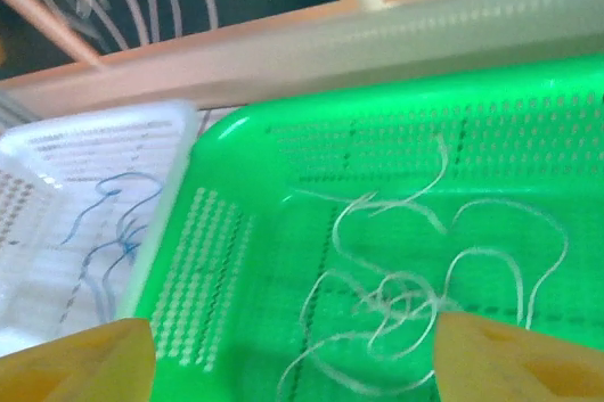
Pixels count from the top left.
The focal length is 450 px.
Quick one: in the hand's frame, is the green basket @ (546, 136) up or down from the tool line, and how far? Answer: Go 3.2 cm down.
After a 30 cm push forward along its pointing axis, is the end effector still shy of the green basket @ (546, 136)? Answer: no
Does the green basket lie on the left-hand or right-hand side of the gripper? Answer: Right, no doubt.
